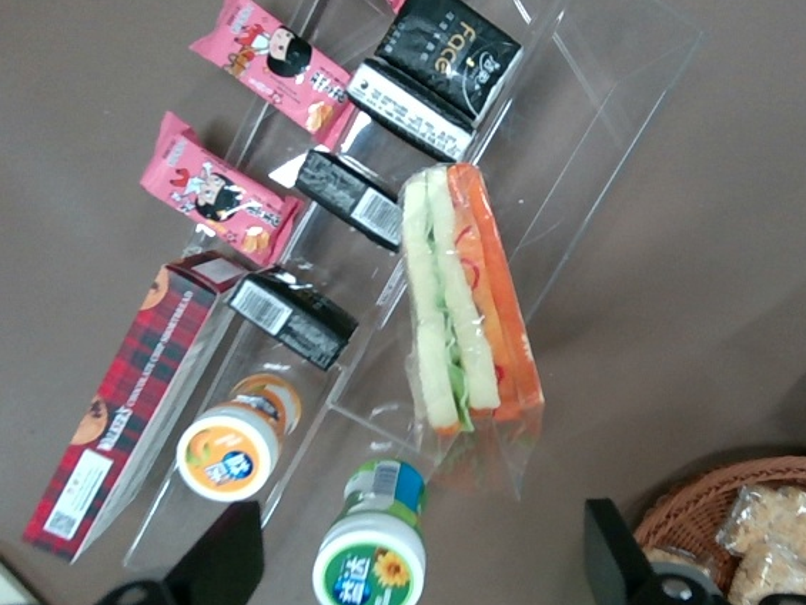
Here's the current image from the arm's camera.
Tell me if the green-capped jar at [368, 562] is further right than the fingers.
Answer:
No
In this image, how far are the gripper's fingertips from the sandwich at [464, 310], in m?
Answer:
0.112 m
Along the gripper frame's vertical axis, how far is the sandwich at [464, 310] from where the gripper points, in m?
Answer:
Up: 0.043 m
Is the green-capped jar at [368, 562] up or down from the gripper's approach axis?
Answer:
Down
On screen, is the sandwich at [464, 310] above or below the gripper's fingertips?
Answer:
Above
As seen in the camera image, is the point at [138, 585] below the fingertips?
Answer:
Yes
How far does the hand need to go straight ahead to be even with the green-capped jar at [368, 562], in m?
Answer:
0.103 m
